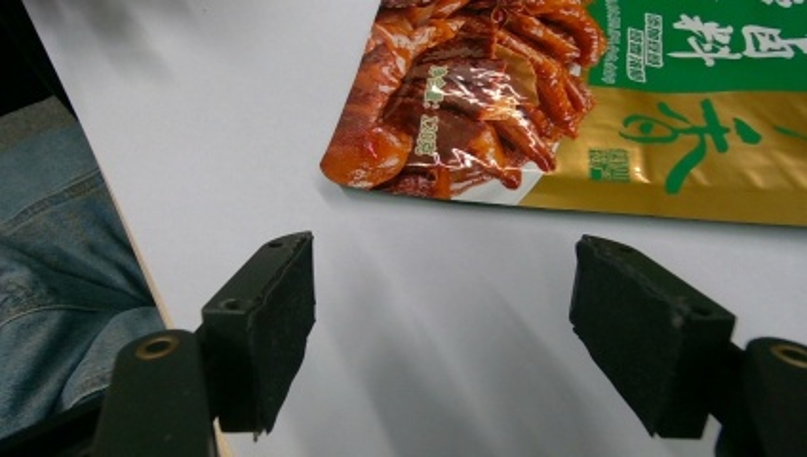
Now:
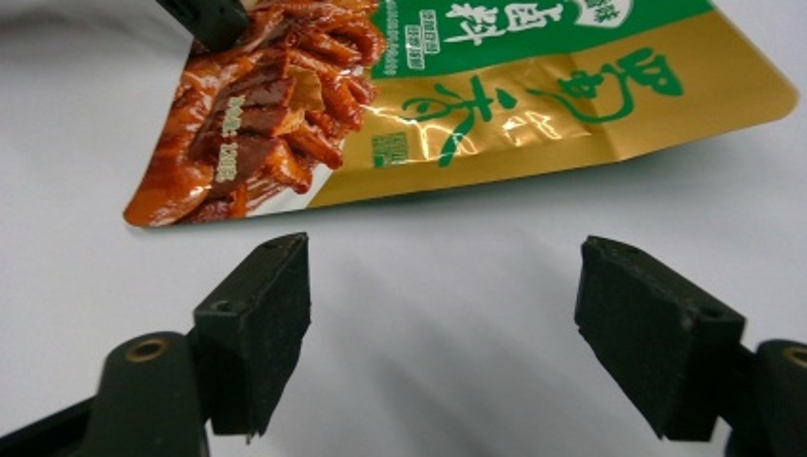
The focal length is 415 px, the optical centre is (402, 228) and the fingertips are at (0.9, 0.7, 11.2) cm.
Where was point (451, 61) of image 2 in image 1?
[677, 79]
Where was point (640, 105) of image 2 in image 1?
out of view
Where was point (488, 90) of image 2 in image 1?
[723, 118]
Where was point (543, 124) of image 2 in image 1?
[794, 169]
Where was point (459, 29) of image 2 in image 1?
[686, 44]
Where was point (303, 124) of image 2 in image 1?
[514, 115]
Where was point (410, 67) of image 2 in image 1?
[630, 78]
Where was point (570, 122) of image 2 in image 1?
out of view
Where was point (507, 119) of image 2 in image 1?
[748, 154]
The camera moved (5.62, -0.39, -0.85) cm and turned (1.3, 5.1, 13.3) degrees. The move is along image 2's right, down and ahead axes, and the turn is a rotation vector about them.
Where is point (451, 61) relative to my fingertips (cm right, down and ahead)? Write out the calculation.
In image 1: (677, 79)
Lens distortion: small
Without the rotation = (677, 79) rotated by (-1.3, -5.1, -13.3) degrees = (588, 45)
Shift in x = 588 - 451 = 137 px
Pixels from centre = 588 - 402 = 186 px
Depth = (focal length * move right - pixels from centre * move ahead) / shift = (415 * 5.62 - 186 * (-0.85)) / 137 = (2332.3 - (-158.1)) / 137 = 2490.4 / 137 = 18.2 cm
Right of the camera = (x - centre x) * depth / focal length = (451 - 402) * 18.2 / 415 = 2.1 cm
Down from the camera = (y - centre y) * depth / focal length = (61 - 228) * 18.2 / 415 = -7.3 cm
Offset = (right, down, depth) - fingertips = (2.1, -7.3, 18.2) - (0.9, 0.7, 11.2) = (1.2, -8.0, 7.0) cm
Is that point where the fingertips would close? no
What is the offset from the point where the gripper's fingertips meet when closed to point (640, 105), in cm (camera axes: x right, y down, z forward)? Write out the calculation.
In image 1: out of view, so can't triangulate
Estimated depth ≈ 15.1 cm
Right of the camera = (x - centre x) * depth / focal length = (640 - 402) * 15.1 / 415 = 8.7 cm
Down from the camera = (y - centre y) * depth / focal length = (105 - 228) * 15.1 / 415 = -4.5 cm
Offset = (right, down, depth) - fingertips = (8.7, -4.5, 15.1) - (0.9, 0.7, 11.2) = (7.8, -5.2, 3.9) cm
Is that point where the fingertips would close? no
